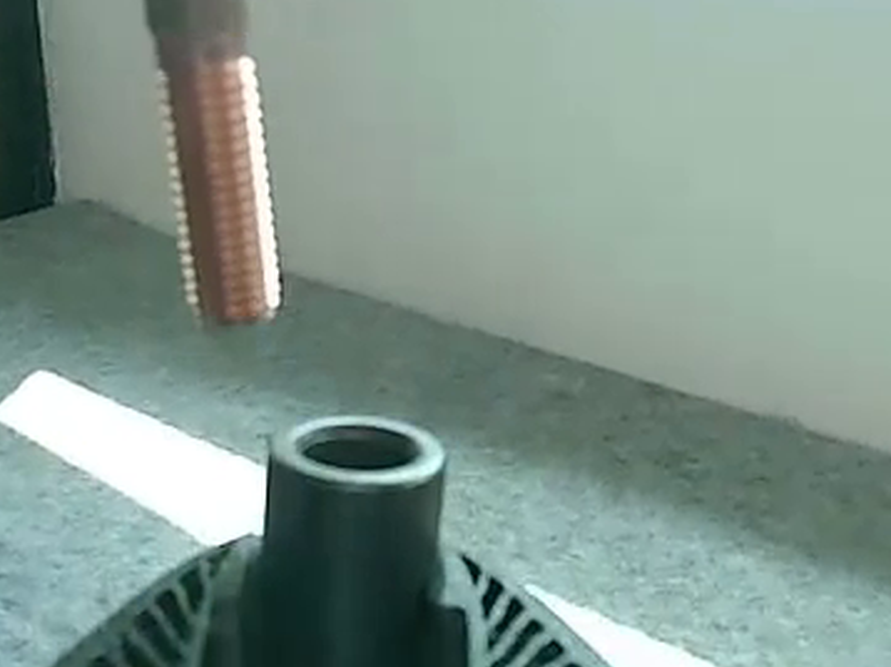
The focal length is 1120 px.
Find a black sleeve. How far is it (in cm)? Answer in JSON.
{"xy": [352, 583], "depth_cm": 11.2}
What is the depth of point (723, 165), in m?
0.482
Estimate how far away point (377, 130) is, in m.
0.596
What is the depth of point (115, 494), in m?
0.436
